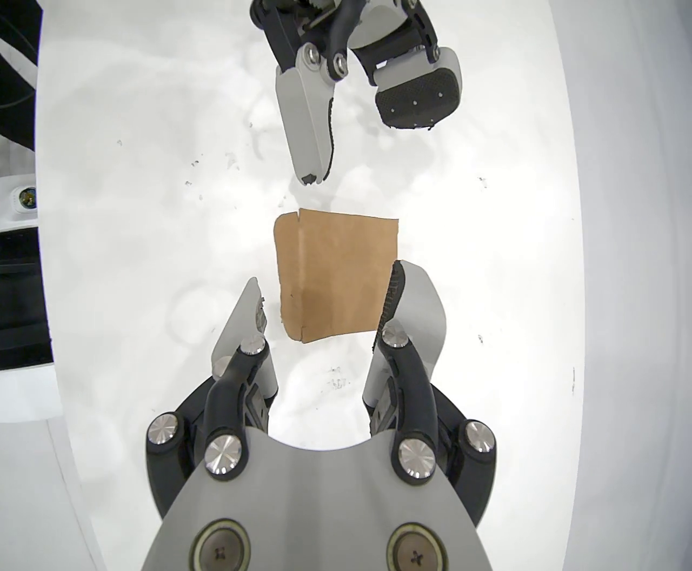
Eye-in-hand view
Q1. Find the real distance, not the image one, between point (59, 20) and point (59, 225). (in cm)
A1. 21.9 cm

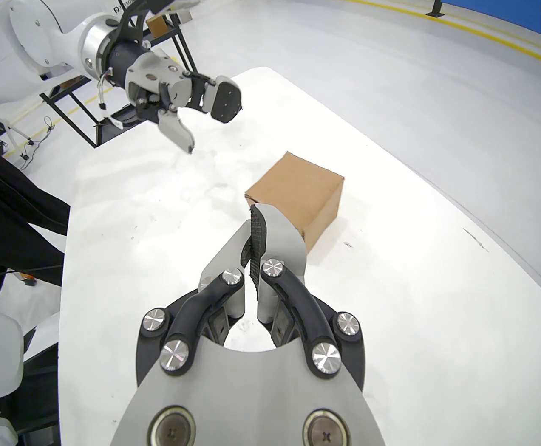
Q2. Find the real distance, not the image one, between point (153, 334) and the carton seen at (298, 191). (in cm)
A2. 19.3 cm

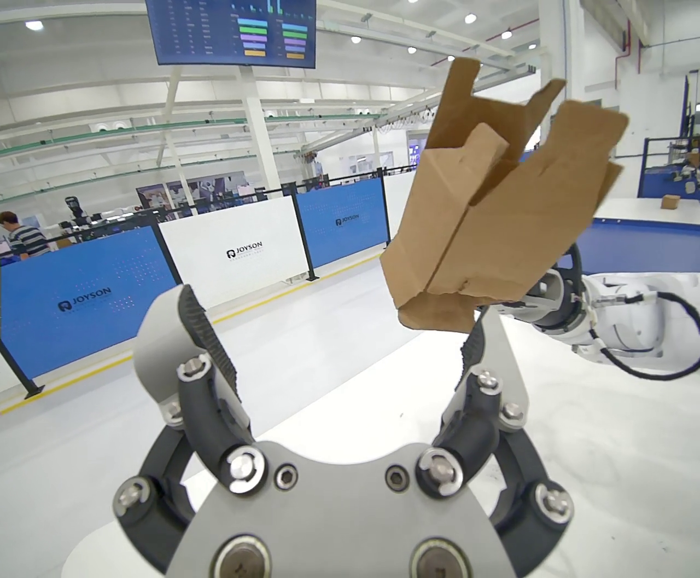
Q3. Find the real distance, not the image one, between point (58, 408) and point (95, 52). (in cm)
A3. 446.4 cm

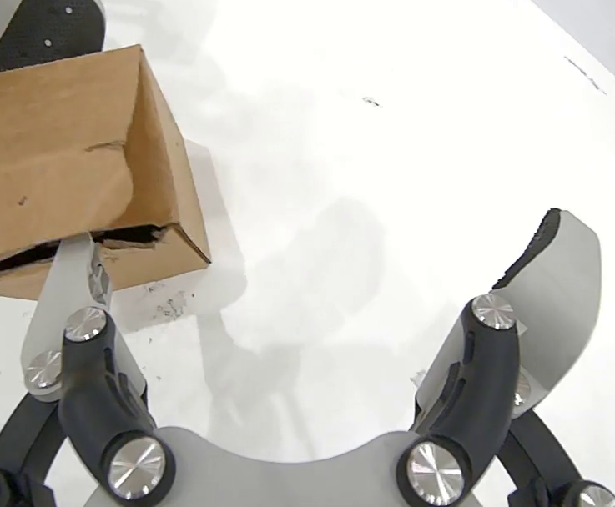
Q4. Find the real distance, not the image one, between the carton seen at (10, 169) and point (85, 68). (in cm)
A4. 6.3 cm

